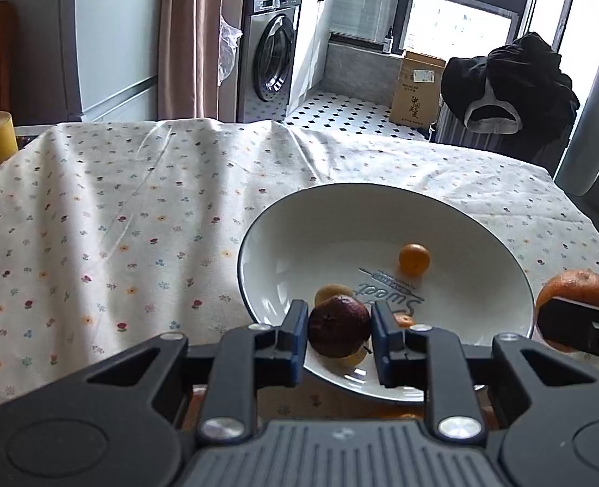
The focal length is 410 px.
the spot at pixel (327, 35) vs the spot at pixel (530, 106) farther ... the spot at pixel (327, 35)
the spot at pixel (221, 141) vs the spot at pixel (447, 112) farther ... the spot at pixel (447, 112)
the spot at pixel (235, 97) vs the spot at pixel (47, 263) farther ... the spot at pixel (235, 97)
